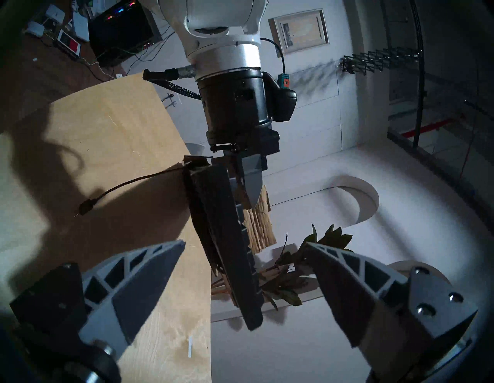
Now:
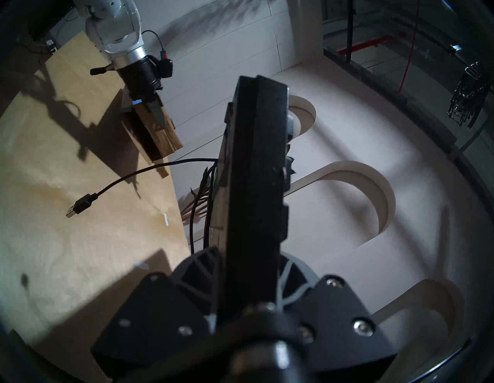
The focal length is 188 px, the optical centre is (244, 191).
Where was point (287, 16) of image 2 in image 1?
[354, 95]
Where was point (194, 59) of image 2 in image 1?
hidden
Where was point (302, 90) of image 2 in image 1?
[363, 172]
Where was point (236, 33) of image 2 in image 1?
[302, 110]
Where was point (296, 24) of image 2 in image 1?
[363, 105]
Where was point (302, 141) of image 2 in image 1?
[363, 230]
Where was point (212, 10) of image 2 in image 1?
hidden
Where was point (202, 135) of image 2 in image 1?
hidden
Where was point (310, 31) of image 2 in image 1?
[375, 113]
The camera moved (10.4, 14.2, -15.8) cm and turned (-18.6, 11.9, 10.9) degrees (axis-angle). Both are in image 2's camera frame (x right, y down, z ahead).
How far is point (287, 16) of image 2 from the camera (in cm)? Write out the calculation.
In image 1: (354, 95)
Lens distortion: too large to triangulate
Estimated depth ≈ 198.2 cm
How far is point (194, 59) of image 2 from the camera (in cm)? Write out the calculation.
In image 1: hidden, so can't triangulate
Estimated depth ≈ 208.0 cm
